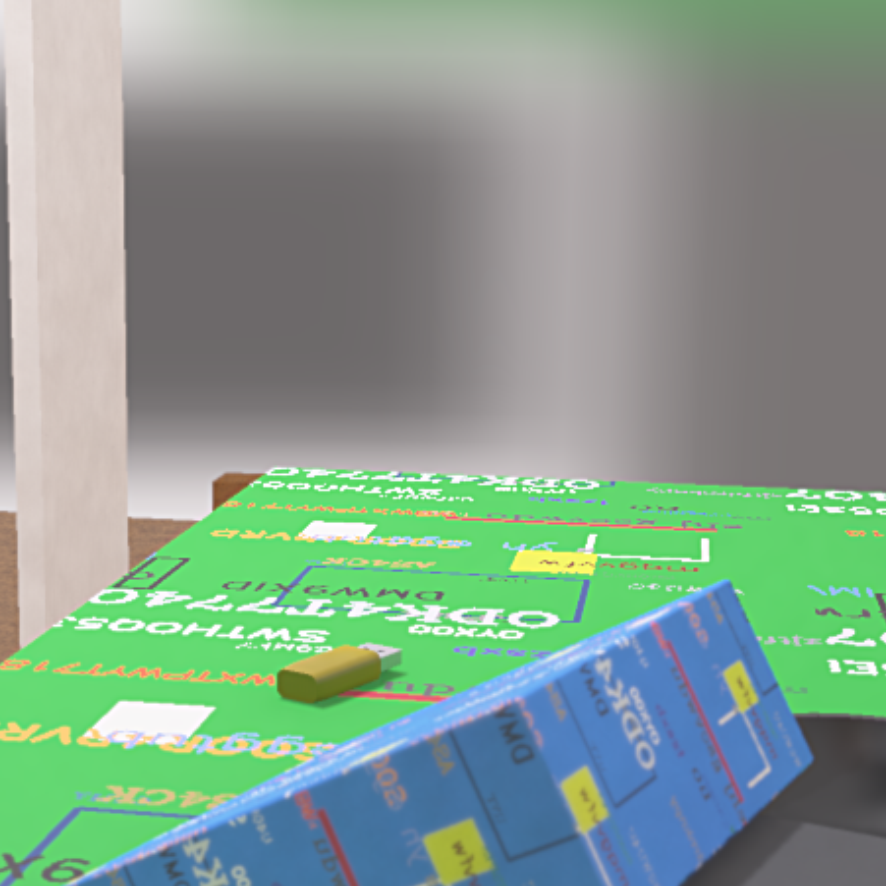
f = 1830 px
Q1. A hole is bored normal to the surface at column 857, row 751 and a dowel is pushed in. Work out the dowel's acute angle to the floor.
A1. approximately 25 degrees

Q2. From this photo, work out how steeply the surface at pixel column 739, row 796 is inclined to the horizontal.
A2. approximately 61 degrees

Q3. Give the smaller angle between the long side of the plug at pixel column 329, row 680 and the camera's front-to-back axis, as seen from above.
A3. approximately 32 degrees

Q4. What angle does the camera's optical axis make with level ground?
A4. approximately 9 degrees

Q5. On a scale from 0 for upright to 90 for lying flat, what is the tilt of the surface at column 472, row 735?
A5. approximately 0 degrees

